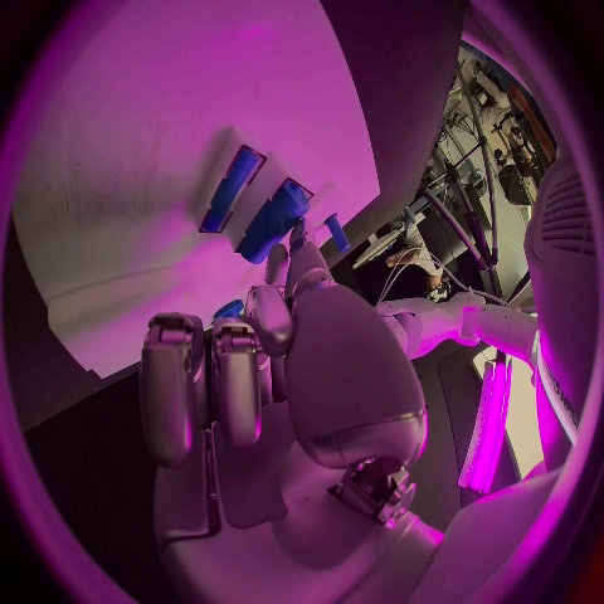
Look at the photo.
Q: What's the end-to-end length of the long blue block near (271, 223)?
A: 6.2 cm
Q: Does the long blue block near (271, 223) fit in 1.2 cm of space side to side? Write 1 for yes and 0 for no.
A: 0
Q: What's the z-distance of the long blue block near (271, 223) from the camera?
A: 11.3 cm
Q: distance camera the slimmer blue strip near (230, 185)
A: 8.2 cm
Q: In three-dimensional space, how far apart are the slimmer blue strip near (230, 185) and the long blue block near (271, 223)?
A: 3.7 cm
